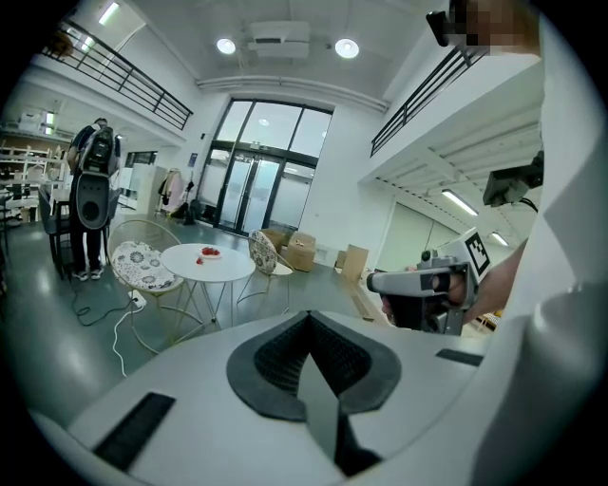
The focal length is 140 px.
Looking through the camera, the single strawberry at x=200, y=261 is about 59 cm away.
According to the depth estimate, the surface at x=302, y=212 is 397 cm from the camera.
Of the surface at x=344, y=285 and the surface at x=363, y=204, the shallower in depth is the surface at x=344, y=285.
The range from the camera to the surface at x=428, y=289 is 13 cm.
